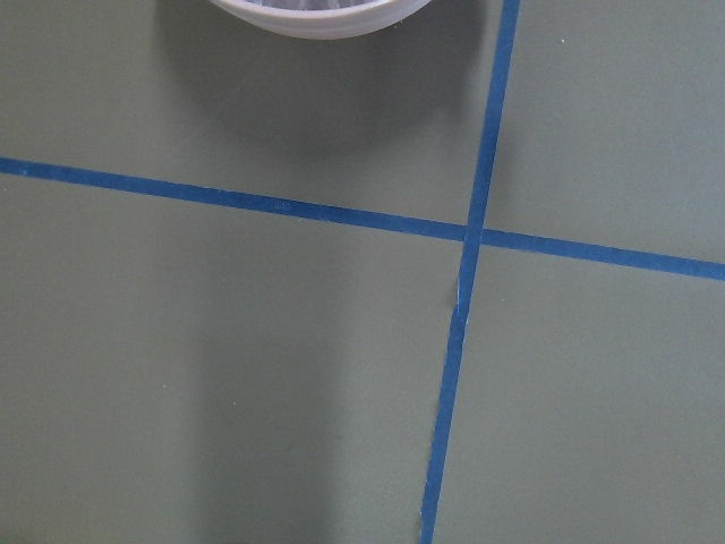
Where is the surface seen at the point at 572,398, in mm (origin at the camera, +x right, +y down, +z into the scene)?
(130, 80, 327)

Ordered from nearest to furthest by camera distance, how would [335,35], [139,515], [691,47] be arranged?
1. [335,35]
2. [691,47]
3. [139,515]

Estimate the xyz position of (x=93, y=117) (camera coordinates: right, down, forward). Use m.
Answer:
(-0.172, -0.097, 0.333)

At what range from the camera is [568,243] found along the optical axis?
0.324 metres

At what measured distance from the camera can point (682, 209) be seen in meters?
0.321

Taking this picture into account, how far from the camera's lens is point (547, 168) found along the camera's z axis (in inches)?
12.74

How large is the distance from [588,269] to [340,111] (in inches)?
7.19

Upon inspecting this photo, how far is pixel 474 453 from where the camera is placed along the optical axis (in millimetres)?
331

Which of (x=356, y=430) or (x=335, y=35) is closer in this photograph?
(x=335, y=35)

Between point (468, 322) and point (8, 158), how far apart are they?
1.025ft

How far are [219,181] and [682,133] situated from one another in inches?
11.35

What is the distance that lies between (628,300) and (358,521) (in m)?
0.219

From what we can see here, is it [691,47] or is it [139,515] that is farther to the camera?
[139,515]

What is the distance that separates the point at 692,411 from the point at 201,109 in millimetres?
361

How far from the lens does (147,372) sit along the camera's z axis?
1.105 ft

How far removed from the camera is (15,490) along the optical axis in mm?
342

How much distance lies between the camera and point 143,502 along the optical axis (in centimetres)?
34.0

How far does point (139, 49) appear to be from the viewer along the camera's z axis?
331mm

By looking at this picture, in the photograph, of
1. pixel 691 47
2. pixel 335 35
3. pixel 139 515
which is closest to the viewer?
pixel 335 35

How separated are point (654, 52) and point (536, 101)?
0.077 m

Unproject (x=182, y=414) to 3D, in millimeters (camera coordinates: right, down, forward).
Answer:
(-116, 93, 337)

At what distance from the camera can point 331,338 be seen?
0.332m
